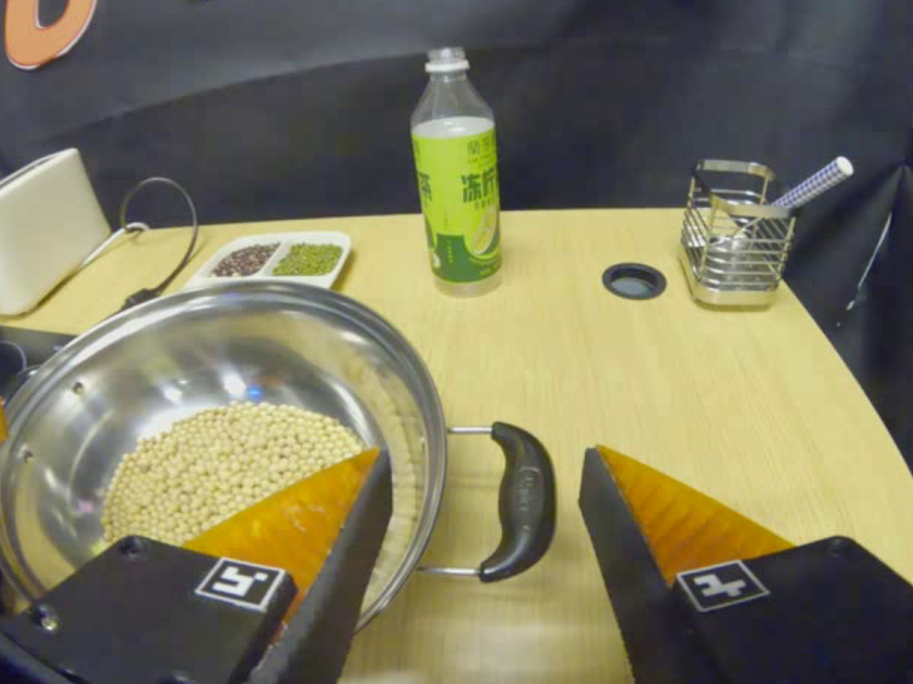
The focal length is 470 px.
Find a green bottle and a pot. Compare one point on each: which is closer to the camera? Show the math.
Green bottle: at (456, 149), depth ≈ 32.3 cm
Pot: at (272, 342), depth ≈ 27.5 cm
Comparison: 27.5 < 32.3
Answer: pot
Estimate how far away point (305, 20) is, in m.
0.514
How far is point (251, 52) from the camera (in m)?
0.530
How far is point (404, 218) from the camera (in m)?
0.525
